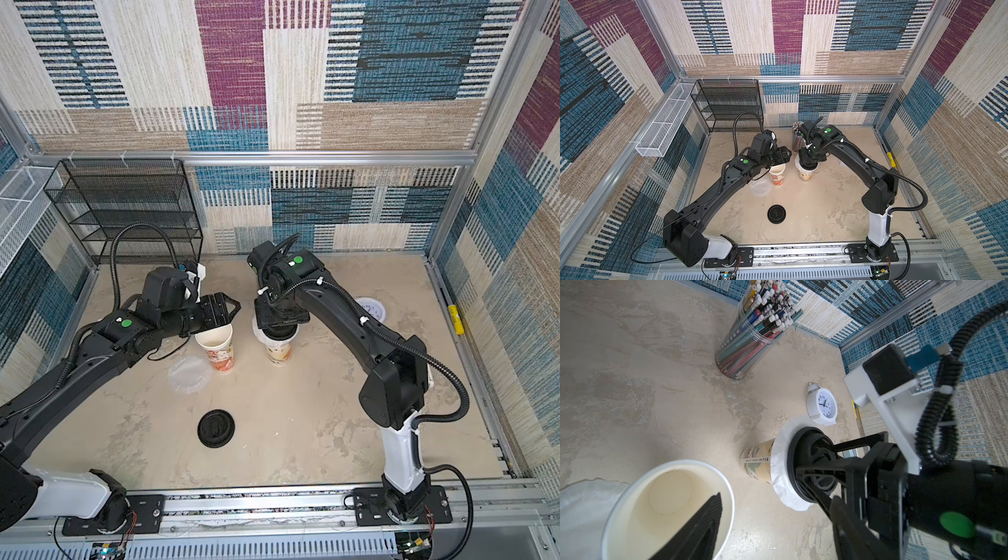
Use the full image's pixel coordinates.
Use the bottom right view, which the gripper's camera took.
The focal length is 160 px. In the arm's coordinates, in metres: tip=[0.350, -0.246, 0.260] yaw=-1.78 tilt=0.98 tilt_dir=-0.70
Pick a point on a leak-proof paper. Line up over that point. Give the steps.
Leak-proof paper: at (779, 454)
Going straight down, the gripper lands at: (733, 495)
Offset right in the image ≈ 0.056 m
Offset up in the image ≈ 0.040 m
Image right, in the arm's axes = (cos(yaw), sin(yaw)) = (cos(-1.78), sin(-1.78)) = (-0.208, -0.978)
Image up, in the arm's axes = (-sin(yaw), cos(yaw)) = (0.978, -0.208)
Move = offset right · image right + offset up · image up = 0.056 · (-0.208, -0.978) + 0.040 · (0.978, -0.208) = (0.027, -0.063) m
New position = tip + move = (0.350, -0.246) + (0.027, -0.063) = (0.377, -0.309) m
Length of the move = √(0.027² + (-0.063)²) = 0.069 m
Lined up already (within 0.02 m)? 0.069 ≥ 0.02, so no
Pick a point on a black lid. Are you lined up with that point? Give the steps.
Black lid: at (802, 449)
Going straight down, the gripper lands at: (733, 495)
Offset right in the image ≈ 0.080 m
Offset up in the image ≈ 0.047 m
Image right, in the arm's axes = (cos(yaw), sin(yaw)) = (cos(-1.78), sin(-1.78)) = (-0.208, -0.978)
Image up, in the arm's axes = (-sin(yaw), cos(yaw)) = (0.978, -0.208)
Move = offset right · image right + offset up · image up = 0.080 · (-0.208, -0.978) + 0.047 · (0.978, -0.208) = (0.029, -0.088) m
New position = tip + move = (0.350, -0.246) + (0.029, -0.088) = (0.379, -0.334) m
Length of the move = √(0.029² + (-0.088)²) = 0.093 m
Lined up (within 0.02 m)? 0.093 ≥ 0.02, so no
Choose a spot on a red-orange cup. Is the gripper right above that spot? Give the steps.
Red-orange cup: at (666, 510)
Going straight down, the gripper lands at: (733, 495)
Offset right in the image ≈ -0.042 m
Offset up in the image ≈ -0.030 m
Image right, in the arm's axes = (cos(yaw), sin(yaw)) = (cos(-1.78), sin(-1.78)) = (-0.208, -0.978)
Image up, in the arm's axes = (-sin(yaw), cos(yaw)) = (0.978, -0.208)
Move = offset right · image right + offset up · image up = -0.042 · (-0.208, -0.978) + (-0.030) · (0.978, -0.208) = (-0.021, 0.047) m
New position = tip + move = (0.350, -0.246) + (-0.021, 0.047) = (0.329, -0.199) m
Length of the move = √((-0.021)² + 0.047²) = 0.051 m
Lined up (within 0.02 m)? 0.051 ≥ 0.02, so no
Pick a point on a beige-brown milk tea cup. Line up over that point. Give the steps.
Beige-brown milk tea cup: at (757, 460)
Going straight down, the gripper lands at: (733, 495)
Offset right in the image ≈ 0.067 m
Offset up in the image ≈ 0.040 m
Image right, in the arm's axes = (cos(yaw), sin(yaw)) = (cos(-1.78), sin(-1.78)) = (-0.208, -0.978)
Image up, in the arm's axes = (-sin(yaw), cos(yaw)) = (0.978, -0.208)
Move = offset right · image right + offset up · image up = 0.067 · (-0.208, -0.978) + 0.040 · (0.978, -0.208) = (0.025, -0.074) m
New position = tip + move = (0.350, -0.246) + (0.025, -0.074) = (0.375, -0.320) m
Length of the move = √(0.025² + (-0.074)²) = 0.078 m
Lined up already (within 0.02 m)? 0.078 ≥ 0.02, so no
